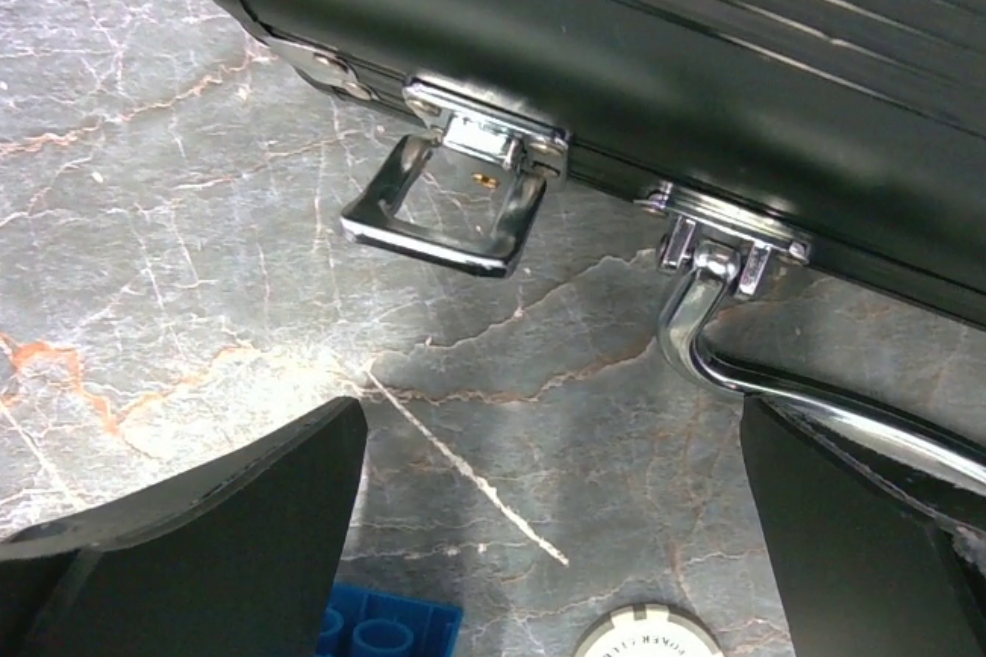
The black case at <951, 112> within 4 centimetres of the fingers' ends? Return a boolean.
false
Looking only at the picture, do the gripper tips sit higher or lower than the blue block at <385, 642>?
higher
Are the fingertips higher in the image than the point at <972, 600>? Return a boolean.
true
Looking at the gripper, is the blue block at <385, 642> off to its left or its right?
left
